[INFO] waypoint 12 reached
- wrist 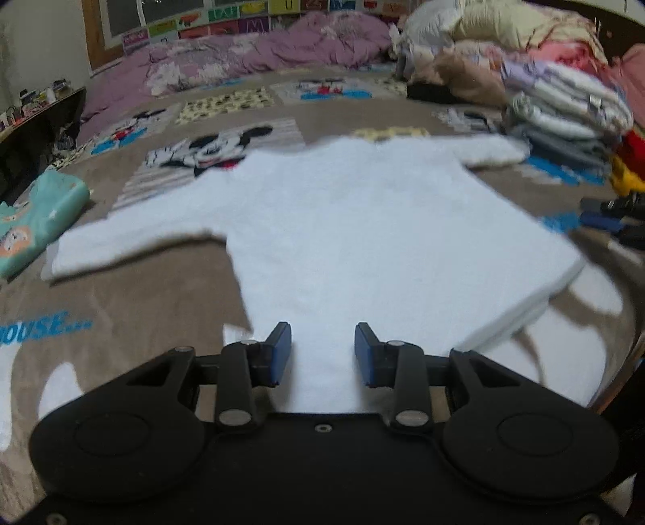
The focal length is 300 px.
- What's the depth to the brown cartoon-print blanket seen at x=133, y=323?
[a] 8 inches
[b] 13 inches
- [a] 8 inches
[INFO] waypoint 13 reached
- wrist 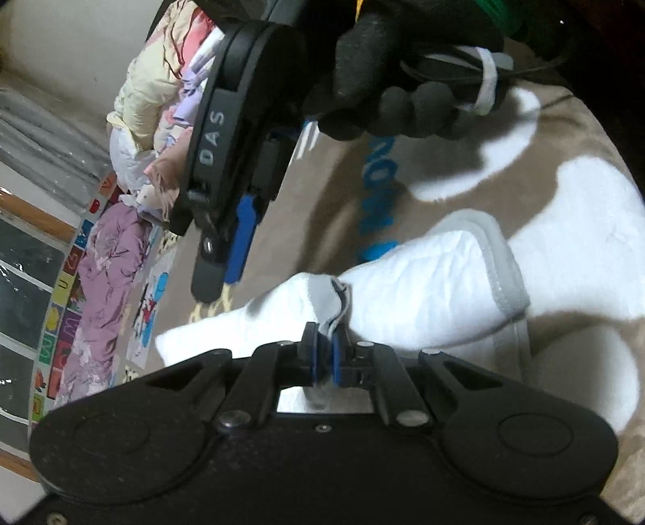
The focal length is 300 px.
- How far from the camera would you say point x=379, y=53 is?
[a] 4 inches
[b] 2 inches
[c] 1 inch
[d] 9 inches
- [a] 4 inches
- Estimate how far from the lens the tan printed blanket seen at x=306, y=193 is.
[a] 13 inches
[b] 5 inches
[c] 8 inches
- [a] 13 inches
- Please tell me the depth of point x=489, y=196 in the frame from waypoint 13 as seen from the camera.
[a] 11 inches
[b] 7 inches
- [b] 7 inches
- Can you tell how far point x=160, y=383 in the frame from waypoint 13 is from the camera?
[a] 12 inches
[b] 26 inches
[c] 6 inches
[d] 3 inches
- [d] 3 inches
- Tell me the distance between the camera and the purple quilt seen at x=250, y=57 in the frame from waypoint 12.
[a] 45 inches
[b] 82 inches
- [a] 45 inches
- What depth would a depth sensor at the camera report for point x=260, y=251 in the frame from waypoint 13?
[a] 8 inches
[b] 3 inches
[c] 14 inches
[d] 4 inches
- [c] 14 inches
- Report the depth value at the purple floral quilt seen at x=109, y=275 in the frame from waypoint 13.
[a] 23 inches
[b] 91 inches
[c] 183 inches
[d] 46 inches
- [d] 46 inches
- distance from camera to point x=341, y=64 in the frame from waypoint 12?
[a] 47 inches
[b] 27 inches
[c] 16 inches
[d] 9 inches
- [a] 47 inches
